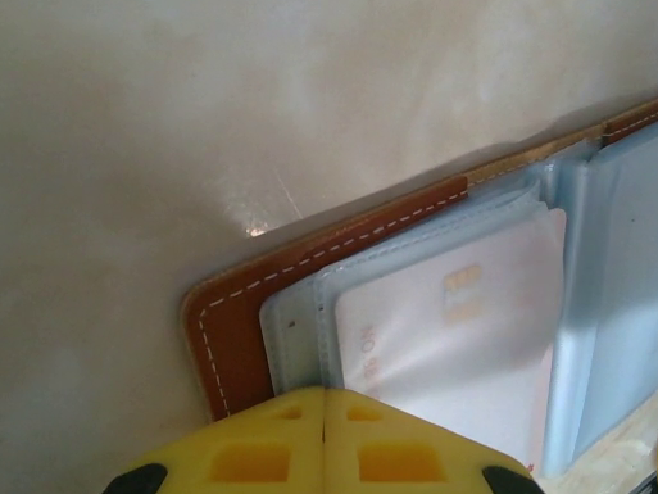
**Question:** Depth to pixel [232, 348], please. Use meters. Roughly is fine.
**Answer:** 0.08m

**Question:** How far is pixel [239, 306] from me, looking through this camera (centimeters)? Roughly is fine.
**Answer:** 8cm

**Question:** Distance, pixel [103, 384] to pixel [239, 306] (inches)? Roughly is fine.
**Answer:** 1in

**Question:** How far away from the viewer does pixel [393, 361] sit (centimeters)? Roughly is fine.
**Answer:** 9cm

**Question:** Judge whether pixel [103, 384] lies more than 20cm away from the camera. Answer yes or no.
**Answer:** No

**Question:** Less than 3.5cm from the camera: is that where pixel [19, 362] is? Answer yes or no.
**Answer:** No

